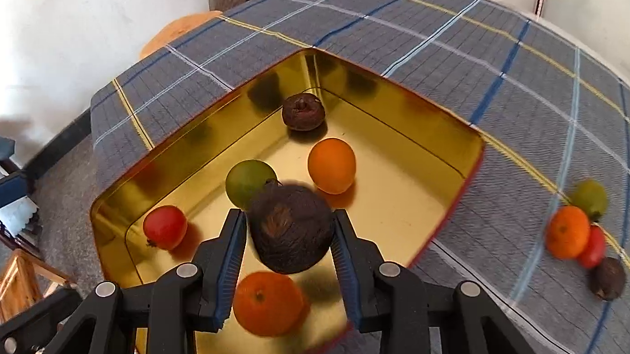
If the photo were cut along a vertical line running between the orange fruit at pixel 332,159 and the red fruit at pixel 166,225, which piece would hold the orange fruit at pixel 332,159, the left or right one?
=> right
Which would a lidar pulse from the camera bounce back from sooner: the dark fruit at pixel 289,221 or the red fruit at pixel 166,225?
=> the dark fruit
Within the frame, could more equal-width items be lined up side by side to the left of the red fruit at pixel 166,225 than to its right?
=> no
